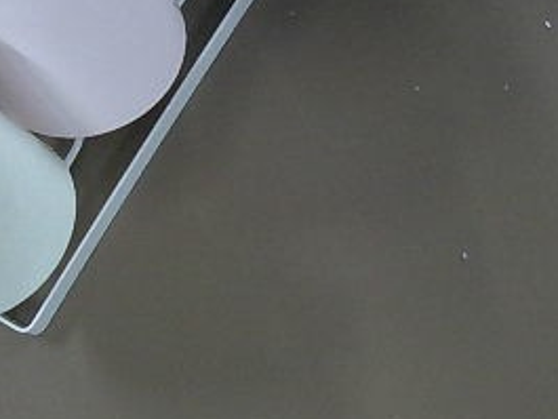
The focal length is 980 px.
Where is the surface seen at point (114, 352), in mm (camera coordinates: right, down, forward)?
(-70, 61, 420)

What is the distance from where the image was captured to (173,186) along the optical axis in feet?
1.418

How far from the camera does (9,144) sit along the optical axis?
320 mm

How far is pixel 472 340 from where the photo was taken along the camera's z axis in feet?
1.326

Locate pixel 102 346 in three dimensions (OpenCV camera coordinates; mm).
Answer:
(-75, 59, 422)

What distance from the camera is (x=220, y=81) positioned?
43.9 cm

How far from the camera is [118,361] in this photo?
41.9 centimetres

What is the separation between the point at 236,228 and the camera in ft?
1.395

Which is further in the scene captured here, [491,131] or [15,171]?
[491,131]

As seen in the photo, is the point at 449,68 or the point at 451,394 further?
the point at 449,68

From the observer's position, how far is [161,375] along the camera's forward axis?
1.365 ft

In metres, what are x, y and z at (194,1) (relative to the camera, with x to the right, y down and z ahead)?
(-0.037, -0.093, 0.444)

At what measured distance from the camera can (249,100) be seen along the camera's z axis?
0.436 metres

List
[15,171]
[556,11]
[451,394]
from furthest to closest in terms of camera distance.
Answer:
1. [556,11]
2. [451,394]
3. [15,171]

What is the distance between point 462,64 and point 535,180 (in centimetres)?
6.1

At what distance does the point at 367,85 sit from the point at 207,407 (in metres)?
0.155

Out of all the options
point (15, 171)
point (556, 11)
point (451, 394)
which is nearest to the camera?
point (15, 171)

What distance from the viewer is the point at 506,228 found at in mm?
412

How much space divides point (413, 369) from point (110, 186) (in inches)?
6.02

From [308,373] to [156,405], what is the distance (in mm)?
65

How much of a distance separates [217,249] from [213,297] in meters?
0.021

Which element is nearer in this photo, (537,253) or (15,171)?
(15,171)
